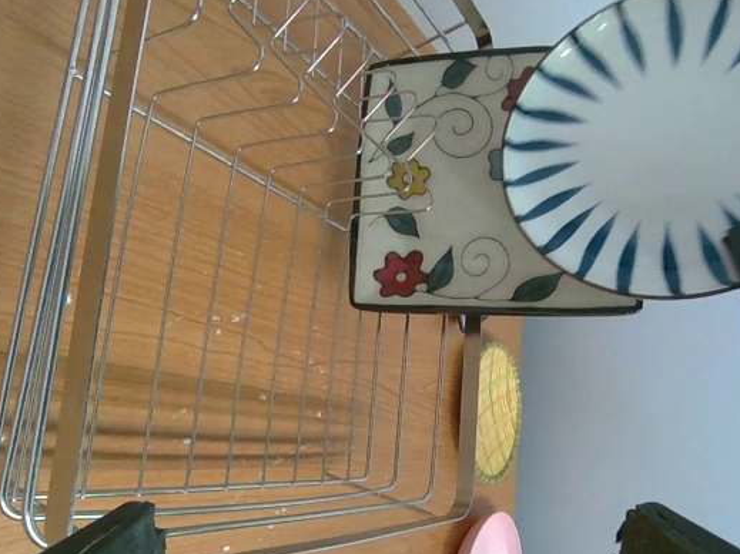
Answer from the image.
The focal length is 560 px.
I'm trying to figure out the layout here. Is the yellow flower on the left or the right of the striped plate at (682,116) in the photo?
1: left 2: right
1
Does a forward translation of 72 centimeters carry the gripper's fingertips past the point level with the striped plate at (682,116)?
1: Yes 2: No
1
